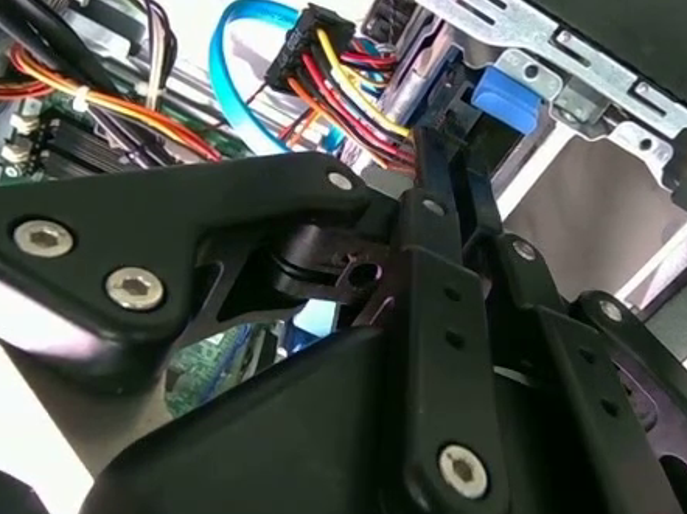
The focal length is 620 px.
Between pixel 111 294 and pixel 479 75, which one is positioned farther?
pixel 479 75

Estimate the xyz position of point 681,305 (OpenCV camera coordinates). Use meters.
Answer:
(0.089, 0.013, 0.156)

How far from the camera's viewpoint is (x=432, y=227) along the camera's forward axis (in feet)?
0.365

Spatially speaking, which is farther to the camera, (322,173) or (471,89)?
(471,89)

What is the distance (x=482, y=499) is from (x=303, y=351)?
1.17 inches

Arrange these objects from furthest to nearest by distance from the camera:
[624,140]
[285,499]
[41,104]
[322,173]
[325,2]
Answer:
[41,104] → [325,2] → [624,140] → [322,173] → [285,499]

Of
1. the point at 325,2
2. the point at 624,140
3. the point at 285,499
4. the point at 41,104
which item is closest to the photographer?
the point at 285,499

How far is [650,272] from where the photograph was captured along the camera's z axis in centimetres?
15.9

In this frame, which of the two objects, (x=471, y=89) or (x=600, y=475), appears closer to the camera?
(x=600, y=475)

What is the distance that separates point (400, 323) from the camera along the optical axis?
8.7 centimetres

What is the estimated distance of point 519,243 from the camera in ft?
0.413

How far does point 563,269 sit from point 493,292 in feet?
0.474

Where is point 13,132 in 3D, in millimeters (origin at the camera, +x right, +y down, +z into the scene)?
(-170, -65, 327)

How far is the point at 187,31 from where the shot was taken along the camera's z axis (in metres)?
0.307

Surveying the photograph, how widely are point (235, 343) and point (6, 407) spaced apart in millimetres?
322

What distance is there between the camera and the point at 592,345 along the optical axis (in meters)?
0.097

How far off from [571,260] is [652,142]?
0.103 metres

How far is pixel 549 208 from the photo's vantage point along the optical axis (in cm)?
28.2

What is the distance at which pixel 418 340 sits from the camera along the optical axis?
8.1cm

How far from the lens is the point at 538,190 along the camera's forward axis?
0.992 feet

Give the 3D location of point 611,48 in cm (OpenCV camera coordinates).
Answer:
(5.6, -4.4, 12.2)

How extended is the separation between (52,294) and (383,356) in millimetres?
41
